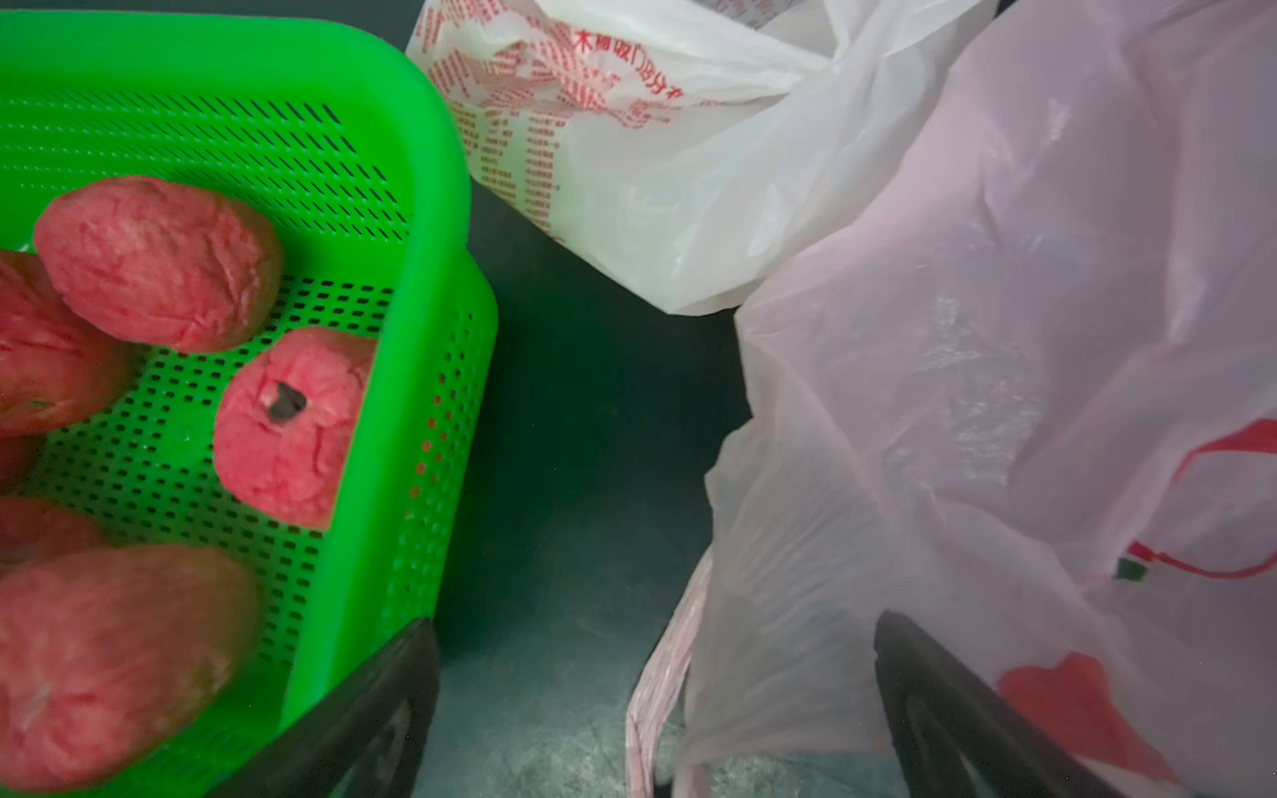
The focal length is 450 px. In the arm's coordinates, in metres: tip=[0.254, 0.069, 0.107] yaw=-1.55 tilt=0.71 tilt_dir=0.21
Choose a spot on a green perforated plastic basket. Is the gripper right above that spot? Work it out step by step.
Green perforated plastic basket: pixel (290, 114)
Spot straight below the gripper: (677, 579)
Error right in the image ≈ -0.129 m
Error up in the image ≈ 0.156 m
Image right, in the arm's axes = (cos(yaw), sin(yaw)) = (cos(-1.55), sin(-1.55)) = (0.021, -1.000)
Image up, in the arm's axes = (-sin(yaw), cos(yaw)) = (1.000, 0.021)
Move = error right × image right + error up × image up = -0.129 × (0.021, -1.000) + 0.156 × (1.000, 0.021) = (0.153, 0.132) m
New position = tip + move = (0.254, 0.069) + (0.153, 0.132) = (0.407, 0.201) m
Distance to move = √(0.153² + 0.132²) = 0.202 m
Lined up (within 0.02 m)? 0.202 ≥ 0.02, so no
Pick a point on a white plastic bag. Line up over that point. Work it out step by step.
White plastic bag: pixel (689, 139)
Spot straight below the gripper: (677, 579)
Error right in the image ≈ 0.012 m
Error up in the image ≈ 0.149 m
Image right, in the arm's axes = (cos(yaw), sin(yaw)) = (cos(-1.55), sin(-1.55)) = (0.021, -1.000)
Image up, in the arm's axes = (-sin(yaw), cos(yaw)) = (1.000, 0.021)
Move = error right × image right + error up × image up = 0.012 × (0.021, -1.000) + 0.149 × (1.000, 0.021) = (0.149, -0.009) m
New position = tip + move = (0.254, 0.069) + (0.149, -0.009) = (0.403, 0.060) m
Distance to move = √(0.149² + (-0.009)²) = 0.149 m
Lined up already (within 0.02 m)? 0.149 ≥ 0.02, so no
